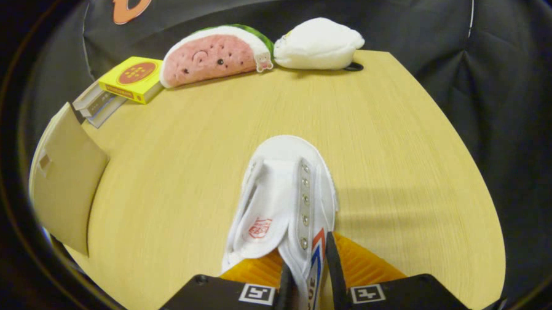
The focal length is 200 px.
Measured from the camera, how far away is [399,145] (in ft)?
0.730

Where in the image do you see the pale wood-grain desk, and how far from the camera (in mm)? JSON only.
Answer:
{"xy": [398, 145], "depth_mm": 224}

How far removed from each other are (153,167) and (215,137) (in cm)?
12.0

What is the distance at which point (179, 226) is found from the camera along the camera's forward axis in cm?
19.7

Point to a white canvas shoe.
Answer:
[281, 199]

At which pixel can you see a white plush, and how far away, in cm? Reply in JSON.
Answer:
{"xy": [318, 43], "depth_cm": 32.9}

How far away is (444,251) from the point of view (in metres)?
0.115

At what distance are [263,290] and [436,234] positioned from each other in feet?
0.580

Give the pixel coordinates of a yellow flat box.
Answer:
(130, 78)

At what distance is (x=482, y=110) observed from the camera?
0.399m

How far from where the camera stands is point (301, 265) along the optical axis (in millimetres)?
102

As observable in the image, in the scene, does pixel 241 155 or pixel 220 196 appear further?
pixel 241 155

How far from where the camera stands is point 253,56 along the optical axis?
1.285 ft

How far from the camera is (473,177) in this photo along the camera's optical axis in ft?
0.522

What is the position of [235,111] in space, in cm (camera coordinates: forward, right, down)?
(33.4, -7.2, -8.5)

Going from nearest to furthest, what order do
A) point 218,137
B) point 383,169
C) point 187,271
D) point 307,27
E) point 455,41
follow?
point 187,271 < point 383,169 < point 218,137 < point 307,27 < point 455,41

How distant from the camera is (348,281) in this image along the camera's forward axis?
0.073 m

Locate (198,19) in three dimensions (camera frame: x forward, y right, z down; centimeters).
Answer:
(52.1, -33.3, -56.4)

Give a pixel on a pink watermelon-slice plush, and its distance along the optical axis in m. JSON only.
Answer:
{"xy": [213, 55], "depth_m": 0.379}

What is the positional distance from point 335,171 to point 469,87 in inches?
31.09

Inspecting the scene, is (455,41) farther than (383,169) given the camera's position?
Yes

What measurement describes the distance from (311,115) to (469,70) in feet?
2.520
